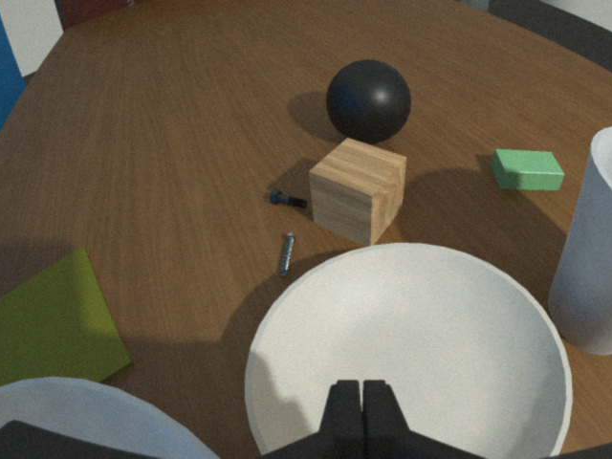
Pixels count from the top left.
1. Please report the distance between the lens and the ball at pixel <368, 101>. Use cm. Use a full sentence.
In camera coordinates, the ball at pixel <368, 101> has a depth of 27 centimeters.
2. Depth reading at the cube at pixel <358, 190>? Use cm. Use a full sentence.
The depth of the cube at pixel <358, 190> is 21 centimeters.
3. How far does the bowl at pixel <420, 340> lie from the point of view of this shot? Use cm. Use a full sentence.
Seen from the camera, the bowl at pixel <420, 340> lies at a depth of 19 centimeters.
